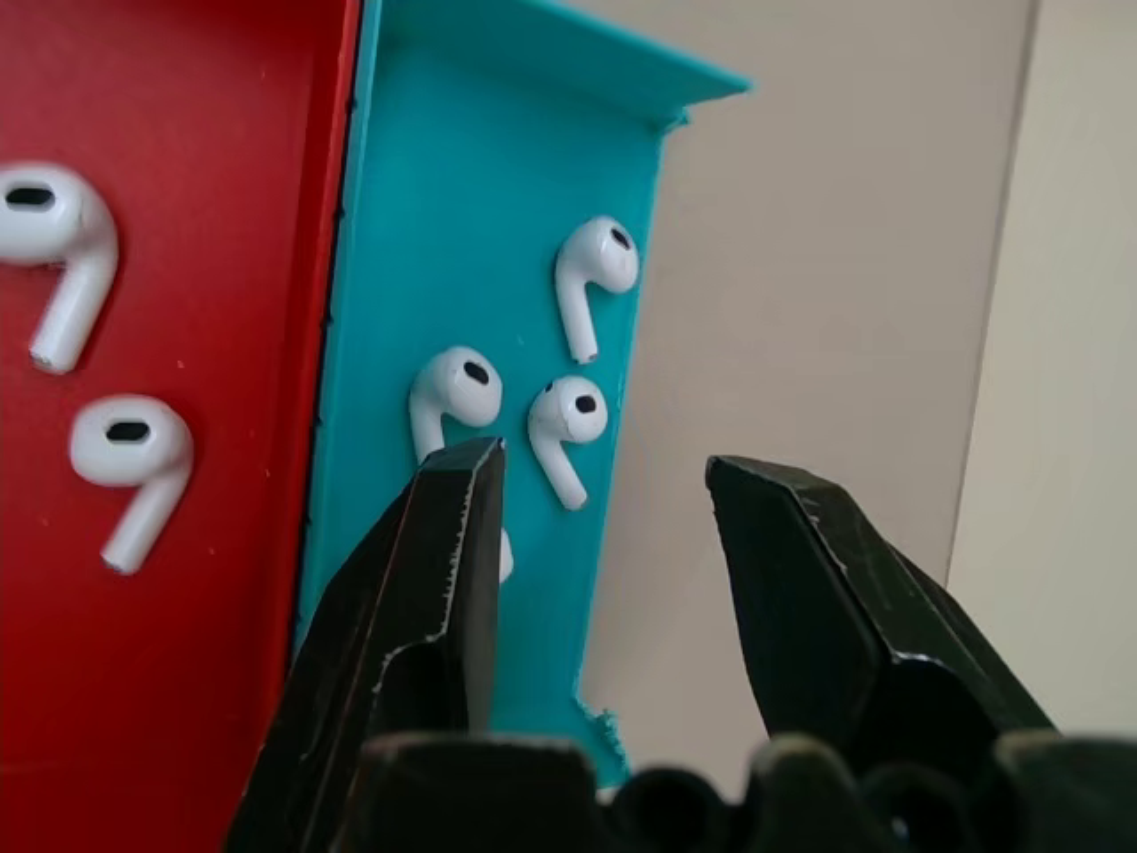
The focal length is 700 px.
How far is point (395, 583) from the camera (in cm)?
6.5
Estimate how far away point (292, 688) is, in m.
0.060
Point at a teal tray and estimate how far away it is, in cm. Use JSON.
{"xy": [510, 119], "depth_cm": 15.6}
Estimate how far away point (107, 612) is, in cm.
12.7
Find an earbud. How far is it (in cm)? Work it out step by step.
Location: (128, 439)
Opposite edges: (114, 397), (159, 534)
Apparent size = √((159 - 114)² + (534 - 397)²) = 144 px
Actual size ≈ 2.6 cm
Distance from the camera = focal length × actual size / apparent size = 700 × 2.6 / 144 = 12.6 cm
